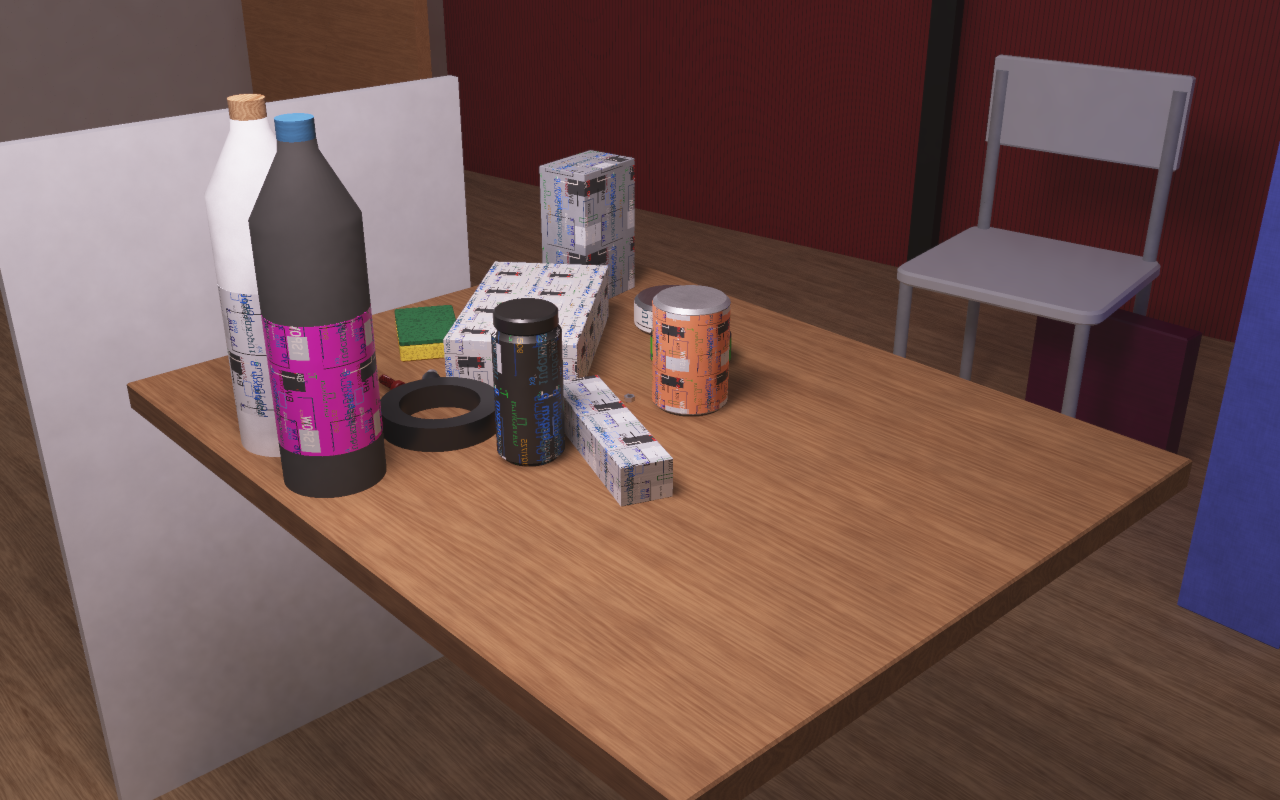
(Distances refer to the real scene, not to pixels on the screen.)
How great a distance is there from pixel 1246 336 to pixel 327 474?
1.63 meters

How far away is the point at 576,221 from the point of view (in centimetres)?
140.8

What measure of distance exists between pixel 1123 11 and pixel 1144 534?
1584mm

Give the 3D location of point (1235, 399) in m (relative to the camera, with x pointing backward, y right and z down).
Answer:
(-2.092, 1.009, -0.001)

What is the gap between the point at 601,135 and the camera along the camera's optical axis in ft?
15.19

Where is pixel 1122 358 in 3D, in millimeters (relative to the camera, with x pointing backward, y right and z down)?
(-2665, 1041, -90)

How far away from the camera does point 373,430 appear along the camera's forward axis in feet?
3.43

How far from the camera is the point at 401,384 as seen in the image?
1221mm

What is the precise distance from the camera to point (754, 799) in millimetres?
1834

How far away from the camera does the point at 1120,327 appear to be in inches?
104.23

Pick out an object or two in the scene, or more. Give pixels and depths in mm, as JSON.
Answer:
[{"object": "sponge", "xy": [423, 331], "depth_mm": 1319}, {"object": "bottle", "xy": [317, 320], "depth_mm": 975}]

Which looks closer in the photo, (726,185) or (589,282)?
(589,282)

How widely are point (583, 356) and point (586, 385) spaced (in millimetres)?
83

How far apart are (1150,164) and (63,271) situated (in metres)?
2.11

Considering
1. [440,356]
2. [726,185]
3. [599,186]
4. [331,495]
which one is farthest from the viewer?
[726,185]

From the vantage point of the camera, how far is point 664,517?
1014 millimetres

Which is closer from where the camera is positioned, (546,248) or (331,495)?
(331,495)

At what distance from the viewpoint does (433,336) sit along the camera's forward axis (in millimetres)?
1306
